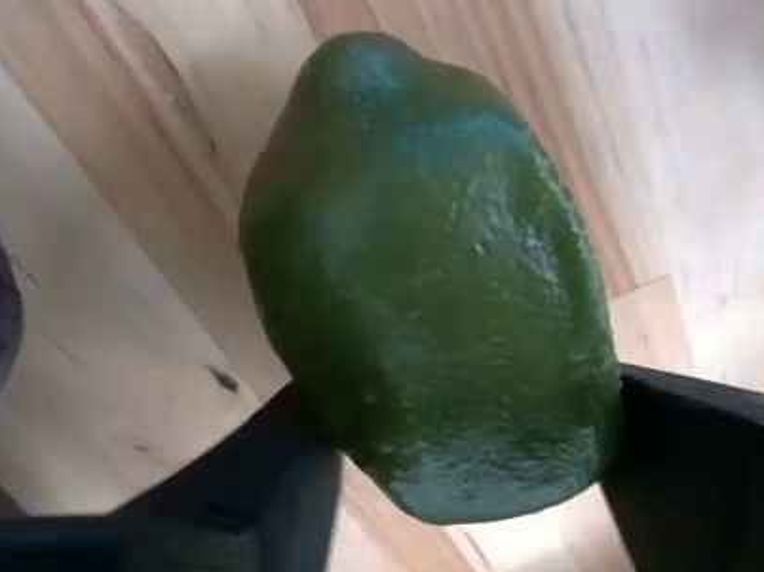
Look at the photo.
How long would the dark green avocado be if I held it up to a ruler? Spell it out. seven centimetres
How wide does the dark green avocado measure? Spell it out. four centimetres
